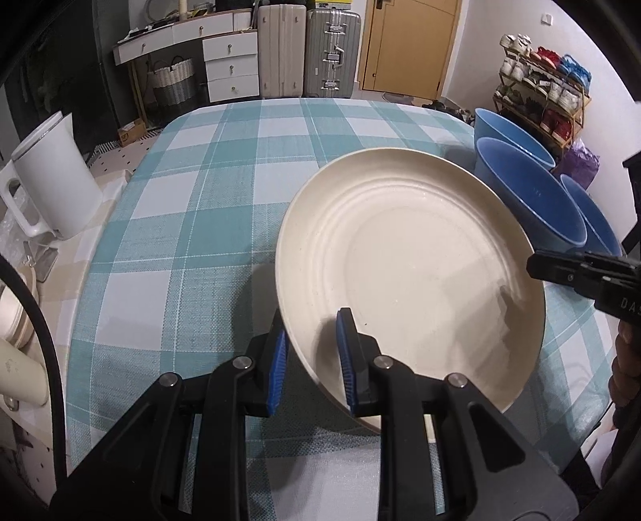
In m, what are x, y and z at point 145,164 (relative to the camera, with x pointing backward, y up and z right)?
(-0.325, 0.144, -0.285)

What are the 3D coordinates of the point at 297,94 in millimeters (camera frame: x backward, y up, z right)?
(-1587, 1172, -124)

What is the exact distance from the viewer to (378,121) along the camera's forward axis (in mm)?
449

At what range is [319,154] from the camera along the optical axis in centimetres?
34.4

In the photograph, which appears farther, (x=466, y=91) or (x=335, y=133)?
(x=466, y=91)

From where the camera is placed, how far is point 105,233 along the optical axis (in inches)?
9.18

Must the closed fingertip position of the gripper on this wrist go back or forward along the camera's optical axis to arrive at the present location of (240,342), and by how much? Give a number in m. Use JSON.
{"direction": "forward", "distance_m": 0.046}

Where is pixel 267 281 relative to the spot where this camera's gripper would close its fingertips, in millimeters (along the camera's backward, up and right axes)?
(-81, 6, -40)

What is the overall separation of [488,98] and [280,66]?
6.898 ft

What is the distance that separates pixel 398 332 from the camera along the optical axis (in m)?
0.133

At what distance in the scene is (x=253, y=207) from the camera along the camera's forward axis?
267 mm

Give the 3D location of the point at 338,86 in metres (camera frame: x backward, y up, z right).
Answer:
(-1.574, 1.250, 0.191)

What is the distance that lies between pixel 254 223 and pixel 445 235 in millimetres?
185

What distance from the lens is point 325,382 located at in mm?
95

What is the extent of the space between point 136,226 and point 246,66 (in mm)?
1724

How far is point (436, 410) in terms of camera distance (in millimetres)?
58

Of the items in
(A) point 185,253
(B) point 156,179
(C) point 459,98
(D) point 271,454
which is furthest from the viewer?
(C) point 459,98

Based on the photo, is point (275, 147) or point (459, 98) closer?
point (275, 147)

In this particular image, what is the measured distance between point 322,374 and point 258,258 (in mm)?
146

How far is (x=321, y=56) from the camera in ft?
4.388

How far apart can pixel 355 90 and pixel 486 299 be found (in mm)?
2745

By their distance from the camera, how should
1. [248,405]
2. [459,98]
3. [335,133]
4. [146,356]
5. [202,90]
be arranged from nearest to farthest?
[248,405] → [146,356] → [335,133] → [202,90] → [459,98]

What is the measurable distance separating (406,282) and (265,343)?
0.335ft

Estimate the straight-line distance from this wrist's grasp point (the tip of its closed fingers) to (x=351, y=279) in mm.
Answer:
33

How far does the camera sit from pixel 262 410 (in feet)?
0.198

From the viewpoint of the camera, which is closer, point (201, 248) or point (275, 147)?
point (201, 248)

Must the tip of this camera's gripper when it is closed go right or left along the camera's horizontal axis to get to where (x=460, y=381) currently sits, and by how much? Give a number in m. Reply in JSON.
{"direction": "right", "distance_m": 0.046}
